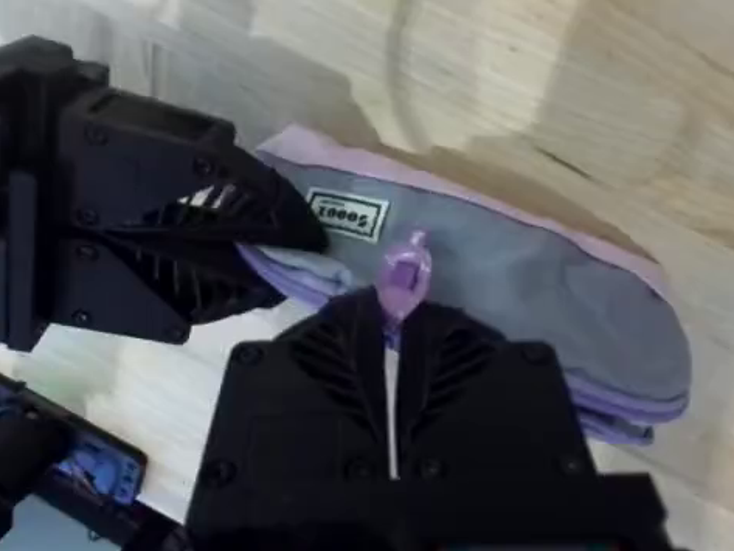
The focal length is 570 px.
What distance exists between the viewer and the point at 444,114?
10.75 inches

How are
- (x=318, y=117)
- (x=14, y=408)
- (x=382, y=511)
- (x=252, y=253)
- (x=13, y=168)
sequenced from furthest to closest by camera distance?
(x=14, y=408), (x=318, y=117), (x=252, y=253), (x=13, y=168), (x=382, y=511)

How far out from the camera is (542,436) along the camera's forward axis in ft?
0.39

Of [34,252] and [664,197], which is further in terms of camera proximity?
[664,197]

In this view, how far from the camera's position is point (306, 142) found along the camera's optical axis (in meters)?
0.28

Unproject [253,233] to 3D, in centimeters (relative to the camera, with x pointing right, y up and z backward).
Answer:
(-4.5, 1.7, -22.9)

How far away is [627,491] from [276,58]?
256mm

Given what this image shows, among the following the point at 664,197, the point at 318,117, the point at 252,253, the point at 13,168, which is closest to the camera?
the point at 13,168

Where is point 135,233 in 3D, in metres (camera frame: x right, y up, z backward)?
(-0.086, 0.016, -0.216)

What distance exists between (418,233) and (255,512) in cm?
16.3

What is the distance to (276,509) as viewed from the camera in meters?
0.10

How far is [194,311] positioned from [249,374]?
10.6 cm

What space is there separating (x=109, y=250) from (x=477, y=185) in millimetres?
171

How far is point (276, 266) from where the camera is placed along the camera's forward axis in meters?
0.24

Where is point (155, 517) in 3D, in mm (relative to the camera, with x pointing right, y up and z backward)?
(-194, -223, -532)

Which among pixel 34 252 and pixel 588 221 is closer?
pixel 34 252

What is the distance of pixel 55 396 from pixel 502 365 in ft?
1.52

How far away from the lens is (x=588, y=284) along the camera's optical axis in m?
0.24

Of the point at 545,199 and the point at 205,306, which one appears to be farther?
the point at 545,199

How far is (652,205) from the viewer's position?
0.862 feet

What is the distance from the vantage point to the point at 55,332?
447 millimetres

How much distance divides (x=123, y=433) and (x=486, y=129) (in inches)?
15.48

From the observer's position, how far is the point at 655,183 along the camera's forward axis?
258 mm
